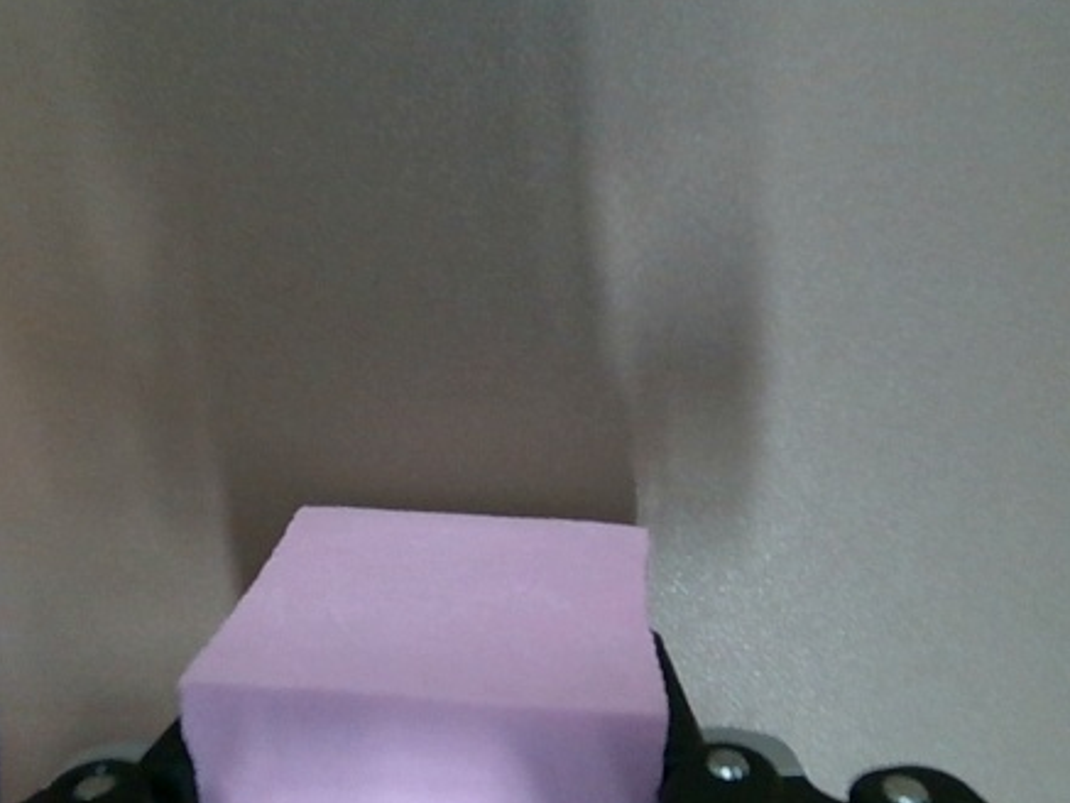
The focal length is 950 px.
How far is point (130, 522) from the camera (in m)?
0.180
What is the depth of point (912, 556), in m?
0.174
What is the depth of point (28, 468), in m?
0.179
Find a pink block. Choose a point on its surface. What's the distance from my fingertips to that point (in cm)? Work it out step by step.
Where the fingertips would meet: at (450, 669), depth ≈ 16.4 cm
Pink block: at (422, 713), depth ≈ 11.1 cm
Ahead = object depth − fingertip depth = 11.1 − 16.4 = -5.3 cm
Right of the fingertips ≈ 0.0 cm
Down from the fingertips ≈ -1.4 cm
Distance = √(ahead² + right² + down²) = √((-5.3)² + 0.0² + (-1.4)²) = 5.5 cm
